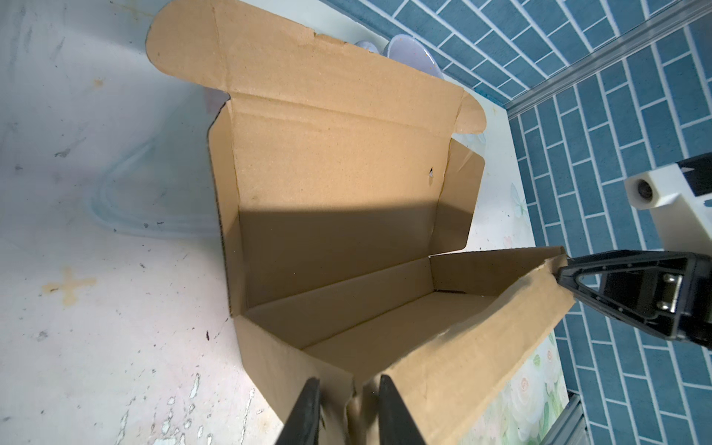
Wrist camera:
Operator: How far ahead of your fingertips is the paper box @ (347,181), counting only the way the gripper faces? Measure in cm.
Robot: 19.0
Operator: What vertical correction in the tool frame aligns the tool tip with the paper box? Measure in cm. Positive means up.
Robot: +2.1
